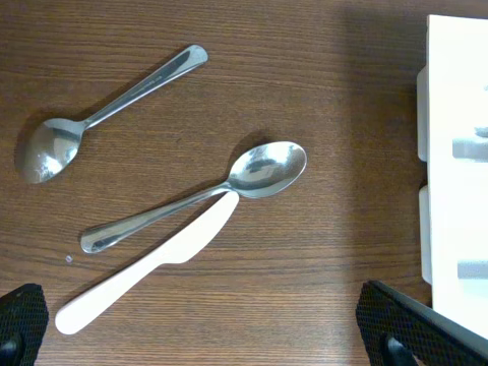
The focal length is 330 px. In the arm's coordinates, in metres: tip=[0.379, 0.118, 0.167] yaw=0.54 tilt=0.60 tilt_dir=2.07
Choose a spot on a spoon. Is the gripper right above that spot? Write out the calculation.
Spoon: at (267, 168)
Where the gripper would land: (196, 255)
Offset right in the image ~ 0.058 m
Offset up in the image ~ 0.072 m
Image right, in the arm's axes = (cos(yaw), sin(yaw)) = (cos(0.54), sin(0.54)) = (0.858, 0.514)
Image up, in the arm's axes = (-sin(yaw), cos(yaw)) = (-0.514, 0.858)
Move = offset right * image right + offset up * image up = 0.058 * (0.858, 0.514) + 0.072 * (-0.514, 0.858) = (0.013, 0.092) m
New position = tip + move = (0.379, 0.118) + (0.013, 0.092) = (0.392, 0.210) m
Length of the move = sqrt(0.013**2 + 0.092**2) = 0.093 m
Lined up (within 0.02 m)? 0.093 >= 0.02, so no
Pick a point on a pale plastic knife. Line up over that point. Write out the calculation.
Pale plastic knife: at (177, 250)
Where the gripper would land: (196, 255)
Offset right in the image ~ -0.015 m
Offset up in the image ~ 0.003 m
Image right, in the arm's axes = (cos(yaw), sin(yaw)) = (cos(0.54), sin(0.54)) = (0.858, 0.514)
Image up, in the arm's axes = (-sin(yaw), cos(yaw)) = (-0.514, 0.858)
Move = offset right * image right + offset up * image up = -0.015 * (0.858, 0.514) + 0.003 * (-0.514, 0.858) = (-0.014, -0.005) m
New position = tip + move = (0.379, 0.118) + (-0.014, -0.005) = (0.365, 0.113) m
Length of the move = sqrt((-0.014)**2 + (-0.005)**2) = 0.015 m
Lined up before moving (within 0.02 m)? 0.015 < 0.02, so yes
